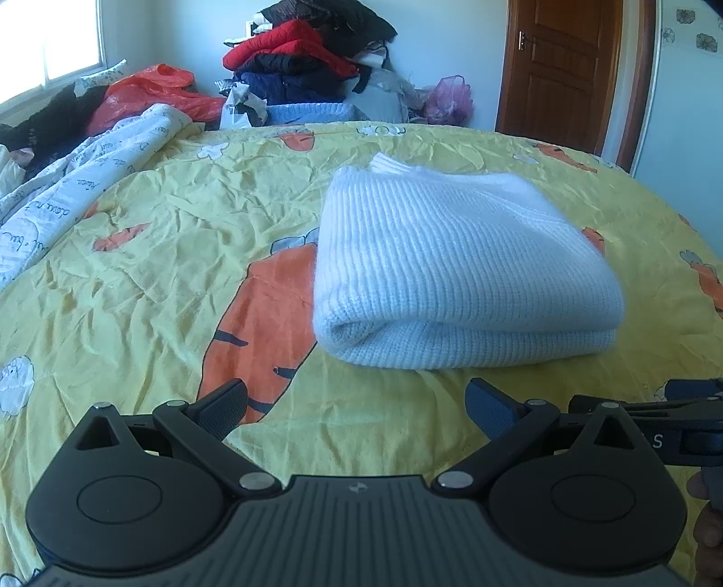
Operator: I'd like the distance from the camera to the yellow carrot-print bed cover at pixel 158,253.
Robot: 30 cm
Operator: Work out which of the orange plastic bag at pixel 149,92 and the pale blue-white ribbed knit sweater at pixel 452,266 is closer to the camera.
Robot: the pale blue-white ribbed knit sweater
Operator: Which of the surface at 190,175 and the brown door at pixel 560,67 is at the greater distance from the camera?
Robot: the brown door at pixel 560,67
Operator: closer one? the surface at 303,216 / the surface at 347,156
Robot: the surface at 303,216
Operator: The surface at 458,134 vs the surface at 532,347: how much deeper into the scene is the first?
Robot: 43 cm
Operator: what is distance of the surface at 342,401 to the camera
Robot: 20 cm
